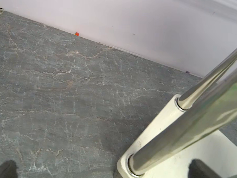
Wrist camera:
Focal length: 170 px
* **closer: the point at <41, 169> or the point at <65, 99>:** the point at <41, 169>
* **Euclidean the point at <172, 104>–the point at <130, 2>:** 9.7in
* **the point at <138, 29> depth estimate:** 18.5in
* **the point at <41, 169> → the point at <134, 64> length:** 12.5in
